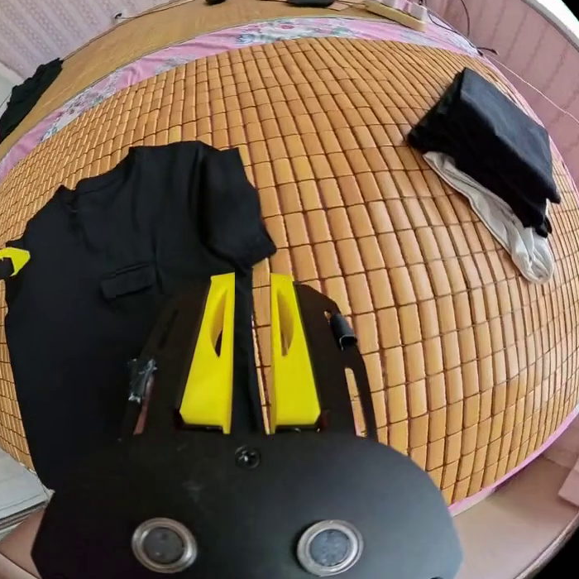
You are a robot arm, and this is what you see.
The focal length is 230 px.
What's the distance between the surface at x=146, y=165 and the surface at x=237, y=193? Answer: around 16.4 cm
Roughly how far is the surface at x=128, y=189 from the surface at x=158, y=294 in the actual scene? Answer: around 17.9 cm
Estimate how far from the lens the surface at x=241, y=277 is. Answer: around 25.1 cm
Tell me the distance from the viewpoint to the surface at x=158, y=294. Answer: around 24.7 cm
Give the depth of the surface at x=400, y=160 relative to the camera. Answer: around 27.6 cm
Give the depth of the surface at x=237, y=193 relative to the camera. Answer: around 26.1 cm
Checking: how far is the surface at x=146, y=165 from my camera right now? Answer: around 27.1 cm
The surface at x=128, y=189 — depth? Answer: around 26.9 cm
